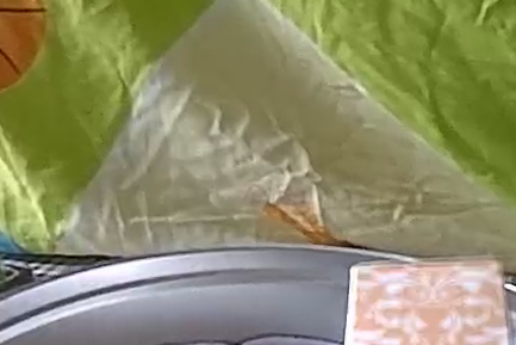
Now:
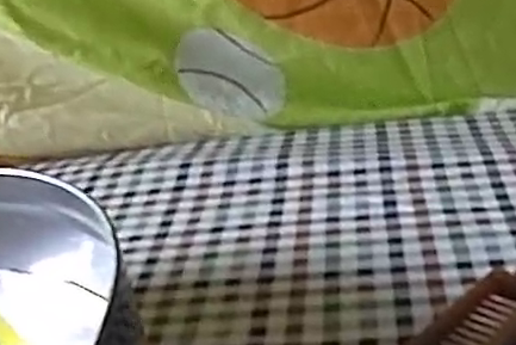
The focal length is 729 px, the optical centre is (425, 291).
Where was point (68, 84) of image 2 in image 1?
[458, 198]
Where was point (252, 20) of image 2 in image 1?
out of view
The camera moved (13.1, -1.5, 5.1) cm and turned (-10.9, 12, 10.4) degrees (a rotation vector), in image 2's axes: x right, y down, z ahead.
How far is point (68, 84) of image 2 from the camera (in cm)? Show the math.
Same point in image 1: (458, 198)
Lens distortion: too large to triangulate
Estimated depth ≈ 39.1 cm
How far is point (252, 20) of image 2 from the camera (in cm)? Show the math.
Same point in image 1: out of view, so can't triangulate
Estimated depth ≈ 38.6 cm
